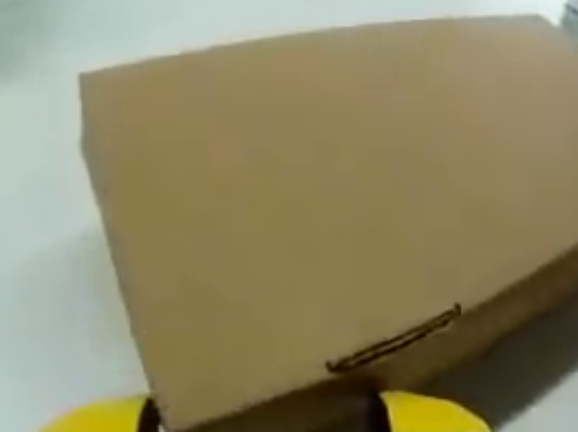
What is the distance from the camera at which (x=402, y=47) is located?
0.666 feet

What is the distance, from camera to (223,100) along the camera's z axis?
16.5cm

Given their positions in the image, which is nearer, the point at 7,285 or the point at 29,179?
the point at 7,285

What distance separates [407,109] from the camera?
0.562 ft

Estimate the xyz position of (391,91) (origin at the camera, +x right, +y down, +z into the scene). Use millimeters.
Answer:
(41, -49, 178)

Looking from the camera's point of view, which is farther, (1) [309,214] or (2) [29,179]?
(2) [29,179]

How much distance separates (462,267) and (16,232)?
0.750 feet

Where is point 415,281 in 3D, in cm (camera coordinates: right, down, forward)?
(3.4, 1.8, 12.2)

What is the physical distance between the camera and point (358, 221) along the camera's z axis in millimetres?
133

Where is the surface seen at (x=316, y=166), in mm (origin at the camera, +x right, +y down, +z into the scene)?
(9, -16, 146)

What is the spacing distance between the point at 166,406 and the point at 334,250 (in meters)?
0.06

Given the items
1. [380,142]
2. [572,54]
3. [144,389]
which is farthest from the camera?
[572,54]

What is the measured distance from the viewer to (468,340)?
0.14m

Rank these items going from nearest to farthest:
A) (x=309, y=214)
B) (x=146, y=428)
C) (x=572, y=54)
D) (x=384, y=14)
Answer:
1. (x=146, y=428)
2. (x=309, y=214)
3. (x=572, y=54)
4. (x=384, y=14)

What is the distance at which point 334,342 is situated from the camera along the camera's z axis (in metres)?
0.11

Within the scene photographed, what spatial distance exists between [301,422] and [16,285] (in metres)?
0.17

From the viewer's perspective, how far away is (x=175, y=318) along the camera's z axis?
0.359 feet

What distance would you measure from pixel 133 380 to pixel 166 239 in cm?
9.5

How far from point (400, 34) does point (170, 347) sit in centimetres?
18.1

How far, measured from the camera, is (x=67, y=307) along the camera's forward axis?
8.09 inches

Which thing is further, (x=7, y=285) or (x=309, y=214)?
(x=7, y=285)

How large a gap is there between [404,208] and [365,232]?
0.02 meters

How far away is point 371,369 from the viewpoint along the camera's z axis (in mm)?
113
